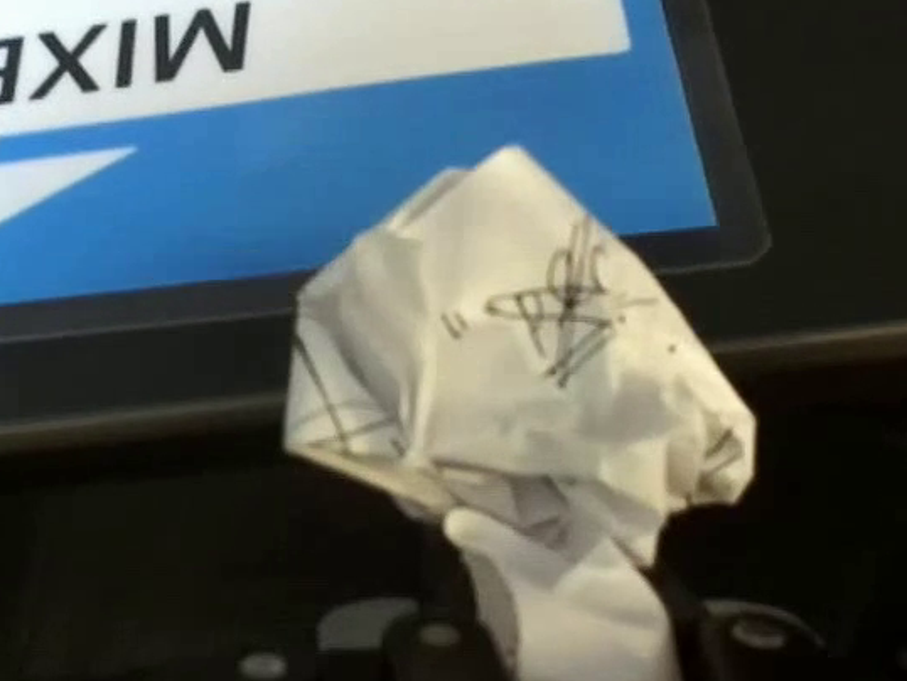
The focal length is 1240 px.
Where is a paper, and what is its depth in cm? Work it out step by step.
Pixel: (509, 390)
Endpoints: (478, 587), (730, 387)
Span in pixels = √((730 − 478)² + (587 − 387)²) = 322 px
Actual span ≈ 4.0 cm
Depth = focal length × actual span ÷ span in pixels = 1240 × 4.0 ÷ 322 = 15.4 cm
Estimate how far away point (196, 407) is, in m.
0.186
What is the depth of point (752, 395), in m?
0.181
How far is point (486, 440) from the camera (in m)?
0.148
